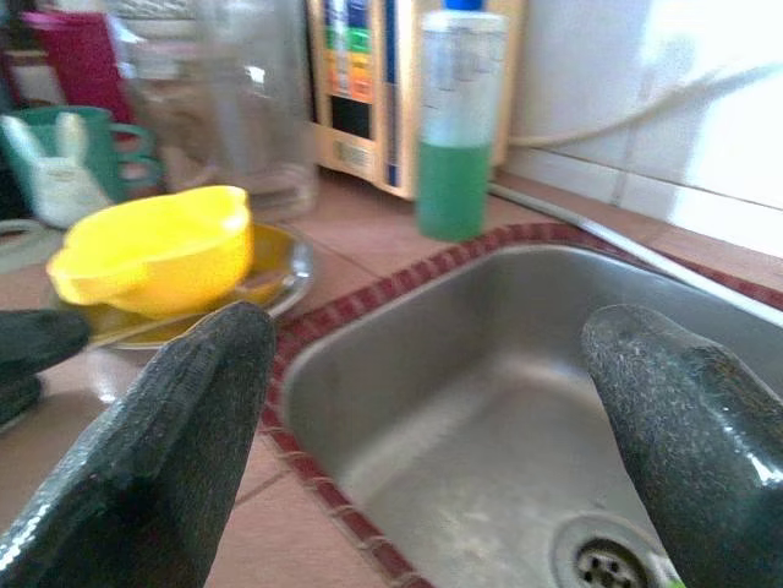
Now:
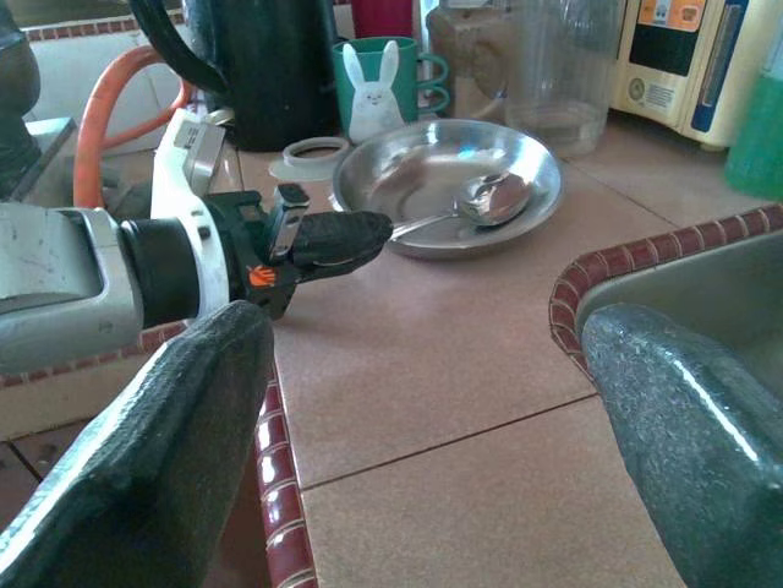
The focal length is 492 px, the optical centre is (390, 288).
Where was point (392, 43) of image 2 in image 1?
[70, 116]
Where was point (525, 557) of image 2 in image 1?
out of view
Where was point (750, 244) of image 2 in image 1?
[440, 282]
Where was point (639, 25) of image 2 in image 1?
[328, 95]
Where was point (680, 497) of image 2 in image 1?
on the gripper
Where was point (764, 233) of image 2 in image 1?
[448, 271]
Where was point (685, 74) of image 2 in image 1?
[372, 138]
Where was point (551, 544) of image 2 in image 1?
out of view
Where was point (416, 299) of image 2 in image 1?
[102, 406]
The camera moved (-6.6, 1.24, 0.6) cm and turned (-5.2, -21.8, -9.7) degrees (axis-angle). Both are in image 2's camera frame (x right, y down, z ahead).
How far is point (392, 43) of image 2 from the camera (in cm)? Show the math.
Match in image 1: (70, 116)
Lens distortion: small
Without the rotation = (70, 116) rotated by (5.2, 21.8, 9.7) degrees = (317, 60)
Parallax in x = 317 − 392 = -75 px
Pixels from centre = 317 − 390 = -73 px
Depth = (focal length × move right − pixels from centre × move ahead) / parallax = (492 × (-6.6) − (-73) × 0.6) / (-75) = (-3247.2 − (-43.8)) / (-75) = -3203.4 / (-75) = 42.7 cm
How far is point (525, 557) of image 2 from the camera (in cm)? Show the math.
Match in image 1: out of view, so can't triangulate
Estimated depth ≈ 17.0 cm
